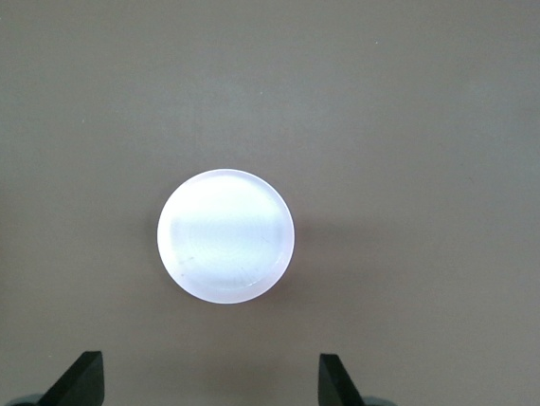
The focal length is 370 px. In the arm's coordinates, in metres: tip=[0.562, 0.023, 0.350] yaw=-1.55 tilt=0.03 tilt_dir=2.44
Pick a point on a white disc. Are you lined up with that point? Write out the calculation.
White disc: at (225, 231)
Where the gripper would land: (234, 236)
Offset right in the image ≈ -0.013 m
Offset up in the image ≈ 0.006 m
Image right, in the arm's axes = (cos(yaw), sin(yaw)) = (cos(-1.55), sin(-1.55)) = (0.021, -1.000)
Image up, in the arm's axes = (-sin(yaw), cos(yaw)) = (1.000, 0.021)
Move = offset right · image right + offset up · image up = -0.013 · (0.021, -1.000) + 0.006 · (1.000, 0.021) = (0.006, 0.013) m
Target = tip + move = (0.562, 0.023) + (0.006, 0.013) = (0.568, 0.036) m
Length of the move = √(0.006² + 0.013²) = 0.014 m
Lined up (within 0.02 m)? 0.014 < 0.02, so yes
